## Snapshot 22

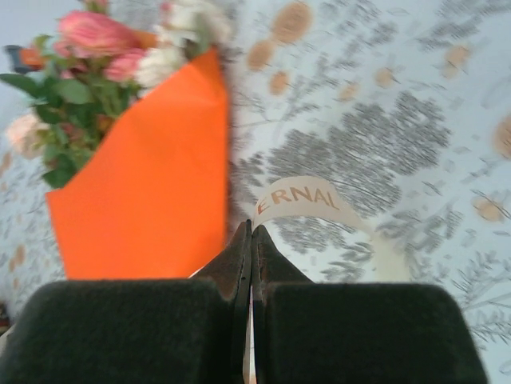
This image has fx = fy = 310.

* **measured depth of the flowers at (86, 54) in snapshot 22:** 313 mm
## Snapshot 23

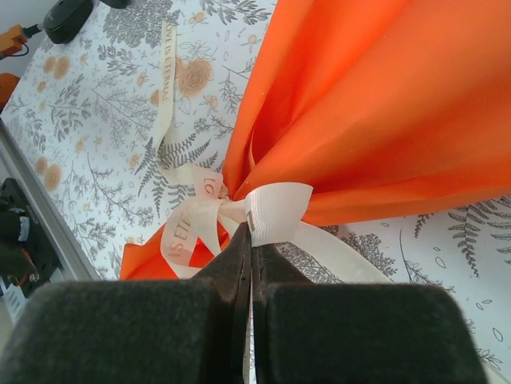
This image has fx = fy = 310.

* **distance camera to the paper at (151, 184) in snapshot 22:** 330 mm
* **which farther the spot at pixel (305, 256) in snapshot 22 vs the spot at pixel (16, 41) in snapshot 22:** The spot at pixel (16, 41) in snapshot 22
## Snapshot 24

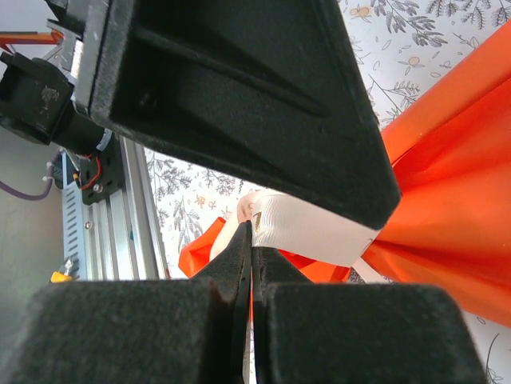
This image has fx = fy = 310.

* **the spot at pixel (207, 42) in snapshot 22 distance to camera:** 290 mm
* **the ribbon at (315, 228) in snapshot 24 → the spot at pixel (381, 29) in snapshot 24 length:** 292 mm
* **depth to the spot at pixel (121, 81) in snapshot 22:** 347 mm
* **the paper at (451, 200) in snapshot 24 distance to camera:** 204 mm
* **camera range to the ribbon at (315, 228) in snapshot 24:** 124 mm
